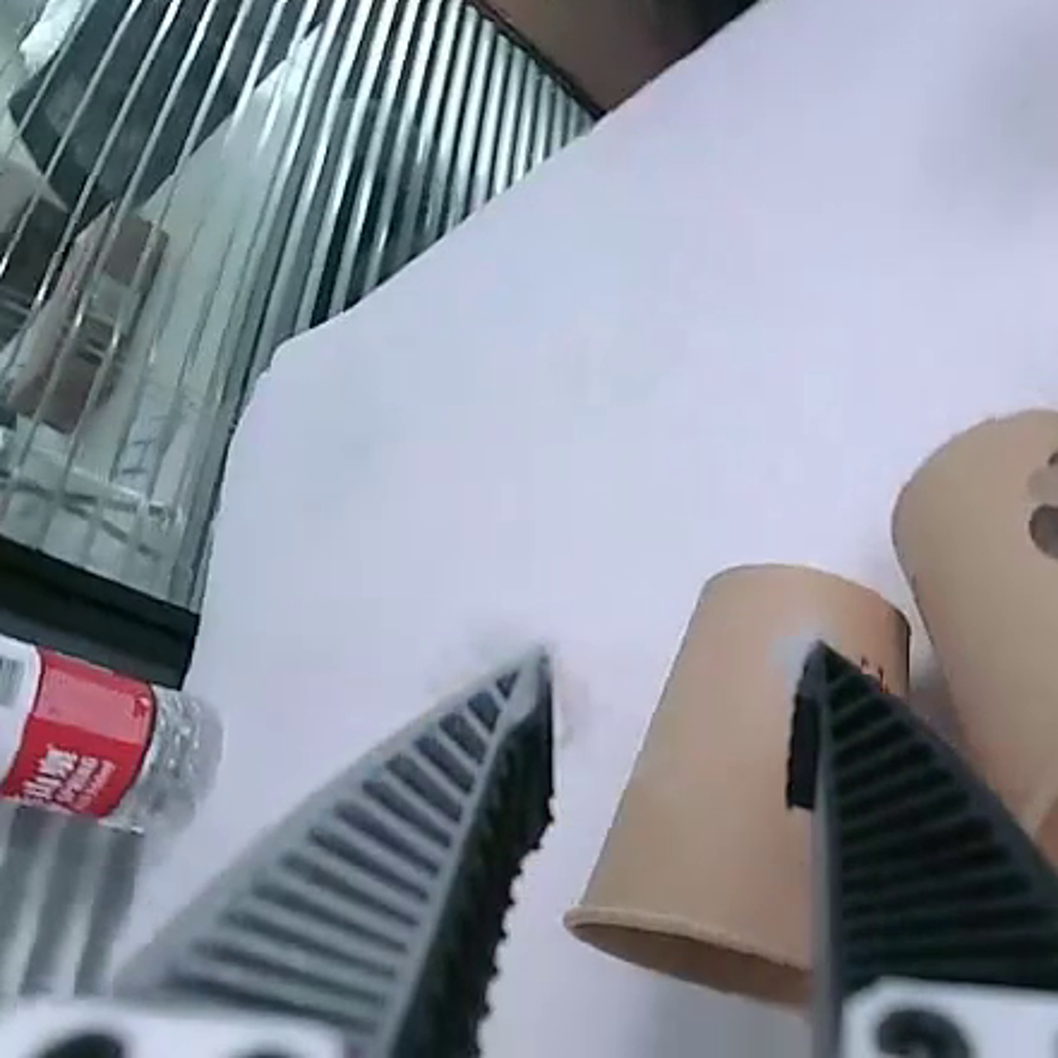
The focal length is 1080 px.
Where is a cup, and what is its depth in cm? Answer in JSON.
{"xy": [699, 888], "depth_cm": 20.6}
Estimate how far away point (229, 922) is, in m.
0.087
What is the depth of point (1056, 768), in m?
0.168
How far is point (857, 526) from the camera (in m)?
0.308
